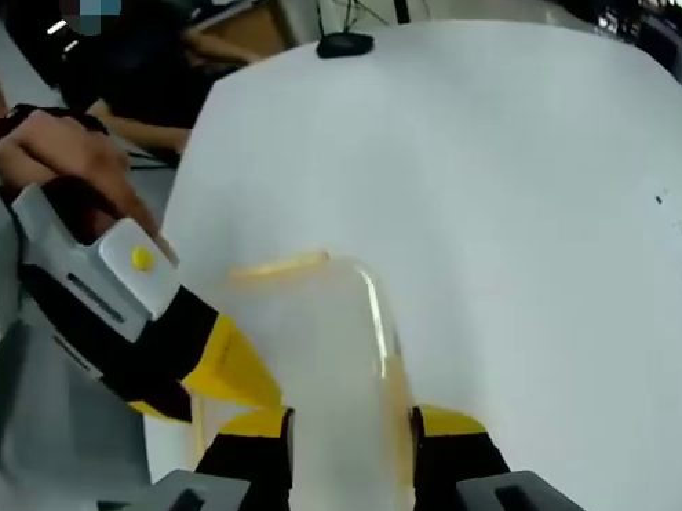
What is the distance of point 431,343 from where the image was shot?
18.7 centimetres

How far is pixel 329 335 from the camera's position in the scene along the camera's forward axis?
8.21 inches

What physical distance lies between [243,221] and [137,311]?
21.8cm

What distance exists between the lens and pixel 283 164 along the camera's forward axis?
30.4 cm

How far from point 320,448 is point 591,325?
0.222 meters

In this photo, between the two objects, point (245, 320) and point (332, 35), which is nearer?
point (245, 320)

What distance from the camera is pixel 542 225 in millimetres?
201

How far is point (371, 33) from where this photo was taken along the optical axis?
43.5cm

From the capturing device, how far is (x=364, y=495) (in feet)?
0.489

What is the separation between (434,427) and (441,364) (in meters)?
0.106

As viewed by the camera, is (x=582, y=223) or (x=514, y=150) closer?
(x=582, y=223)

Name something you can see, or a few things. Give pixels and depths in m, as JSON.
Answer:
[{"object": "container", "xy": [325, 372], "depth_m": 0.197}]

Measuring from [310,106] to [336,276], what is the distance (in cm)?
24.5

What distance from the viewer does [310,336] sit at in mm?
212

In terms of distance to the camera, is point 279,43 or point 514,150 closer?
point 514,150

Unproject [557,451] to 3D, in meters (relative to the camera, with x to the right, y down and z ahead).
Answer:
(0.150, 0.134, 0.125)

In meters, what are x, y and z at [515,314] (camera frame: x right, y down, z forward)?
(0.125, 0.041, 0.179)

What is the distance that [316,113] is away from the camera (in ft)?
1.099
